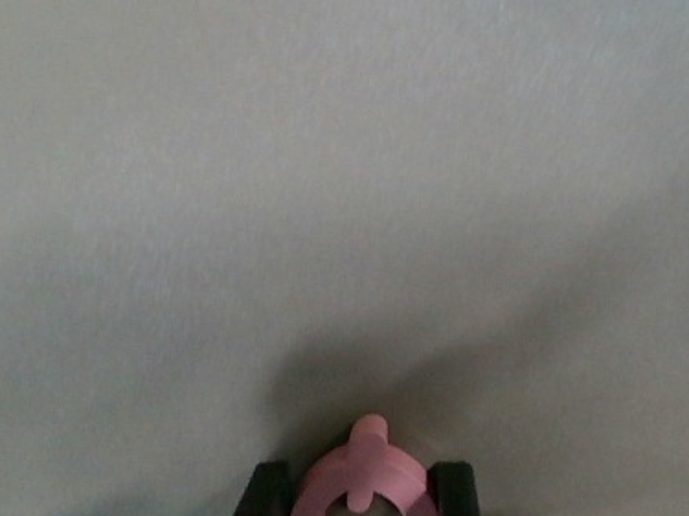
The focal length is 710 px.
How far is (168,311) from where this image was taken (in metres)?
0.156

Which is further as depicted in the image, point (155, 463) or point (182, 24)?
point (155, 463)

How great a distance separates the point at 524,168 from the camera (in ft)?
0.457

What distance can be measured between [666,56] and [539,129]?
0.092ft

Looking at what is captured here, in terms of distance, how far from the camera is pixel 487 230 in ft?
0.469

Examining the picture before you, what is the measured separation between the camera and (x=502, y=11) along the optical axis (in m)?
0.134

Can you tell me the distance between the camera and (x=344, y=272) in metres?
0.149

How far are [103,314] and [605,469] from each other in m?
0.113

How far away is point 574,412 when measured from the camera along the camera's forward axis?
0.486 ft

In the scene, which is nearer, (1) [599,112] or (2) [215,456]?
(1) [599,112]

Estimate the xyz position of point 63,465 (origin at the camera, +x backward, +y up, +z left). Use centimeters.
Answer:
(-16.8, -4.7, 6.3)

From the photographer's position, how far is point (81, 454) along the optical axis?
0.167 meters

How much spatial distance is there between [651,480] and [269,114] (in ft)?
0.368

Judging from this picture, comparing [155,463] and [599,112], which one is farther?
[155,463]

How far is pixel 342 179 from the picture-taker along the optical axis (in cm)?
14.5

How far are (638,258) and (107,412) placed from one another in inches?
4.70

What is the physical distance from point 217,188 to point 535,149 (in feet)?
0.214

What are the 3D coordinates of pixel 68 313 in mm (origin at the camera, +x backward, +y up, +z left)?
(-160, -12, 59)

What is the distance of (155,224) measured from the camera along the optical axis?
0.501 feet

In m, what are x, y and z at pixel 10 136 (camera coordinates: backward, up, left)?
(-0.153, 0.025, 0.069)
